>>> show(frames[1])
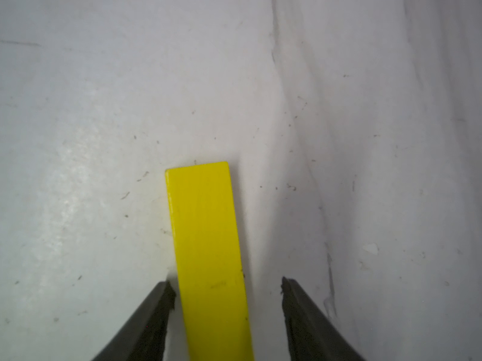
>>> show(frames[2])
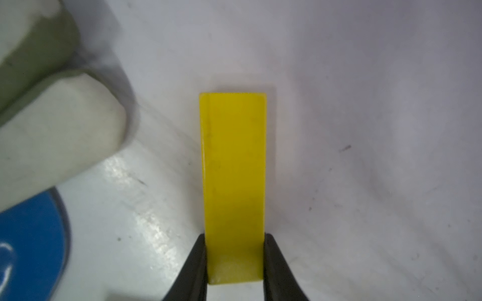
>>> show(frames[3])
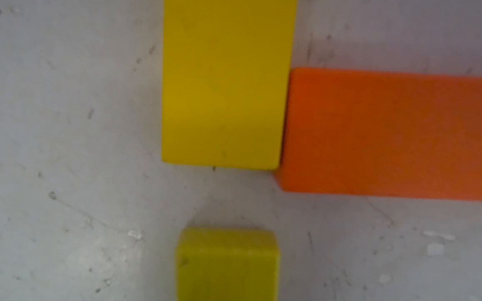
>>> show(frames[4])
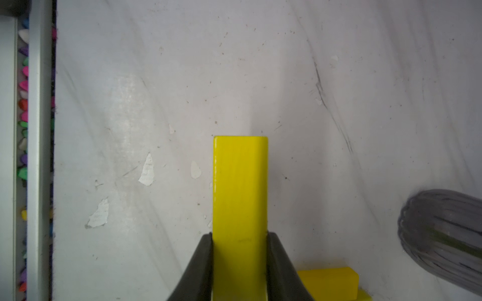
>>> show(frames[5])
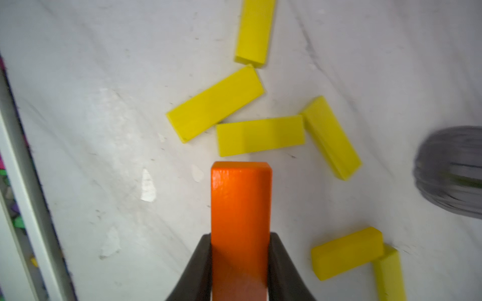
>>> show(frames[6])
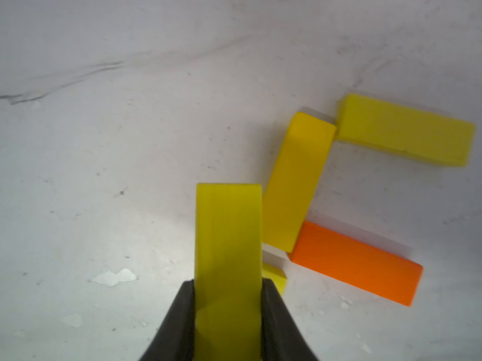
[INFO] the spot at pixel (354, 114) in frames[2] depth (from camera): 9.8 centimeters
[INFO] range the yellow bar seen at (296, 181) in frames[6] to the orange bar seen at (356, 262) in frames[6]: 6.8 centimeters
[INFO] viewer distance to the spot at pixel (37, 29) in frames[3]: 7.6 centimeters
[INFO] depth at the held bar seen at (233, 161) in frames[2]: 7.8 centimeters
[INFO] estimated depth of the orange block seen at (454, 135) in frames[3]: 7.4 centimeters
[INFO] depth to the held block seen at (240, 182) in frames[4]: 7.9 centimeters
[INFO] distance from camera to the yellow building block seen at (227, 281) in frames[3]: 7.4 centimeters
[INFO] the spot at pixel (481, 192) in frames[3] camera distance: 7.7 centimeters
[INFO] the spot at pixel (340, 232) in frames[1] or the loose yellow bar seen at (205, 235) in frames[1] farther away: the spot at pixel (340, 232) in frames[1]
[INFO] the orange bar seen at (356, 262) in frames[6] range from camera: 15.0 centimeters
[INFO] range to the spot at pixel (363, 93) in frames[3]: 7.1 centimeters
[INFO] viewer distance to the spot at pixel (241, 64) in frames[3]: 6.8 centimeters
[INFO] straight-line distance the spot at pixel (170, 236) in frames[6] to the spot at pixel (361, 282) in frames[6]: 14.3 centimeters
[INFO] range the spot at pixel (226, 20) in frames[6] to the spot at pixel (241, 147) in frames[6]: 9.6 centimeters
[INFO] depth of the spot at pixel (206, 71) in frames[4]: 18.0 centimeters
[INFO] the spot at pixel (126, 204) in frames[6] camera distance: 15.4 centimeters
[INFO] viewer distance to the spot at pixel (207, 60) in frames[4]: 18.0 centimeters
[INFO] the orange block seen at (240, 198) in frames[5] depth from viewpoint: 7.8 centimeters
